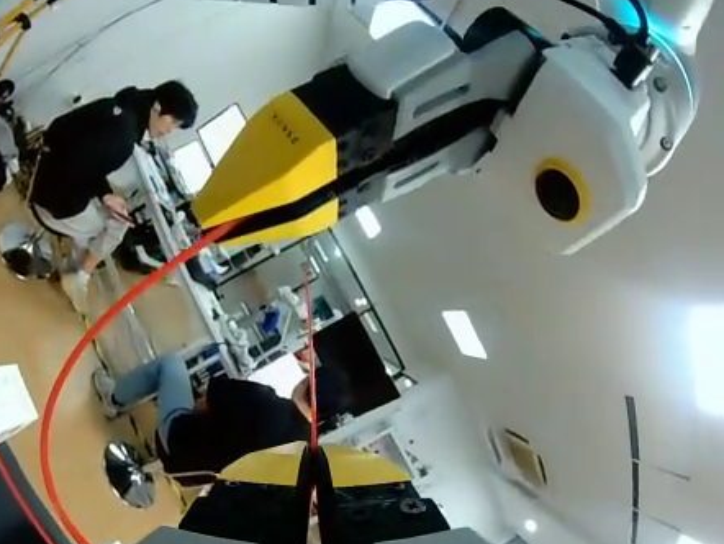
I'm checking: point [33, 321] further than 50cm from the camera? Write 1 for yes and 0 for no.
1
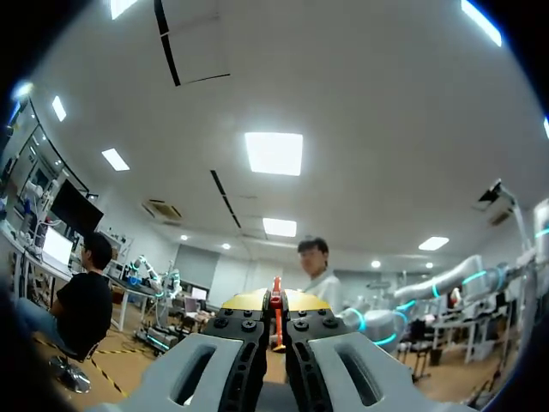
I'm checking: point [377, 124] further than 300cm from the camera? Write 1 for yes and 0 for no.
0
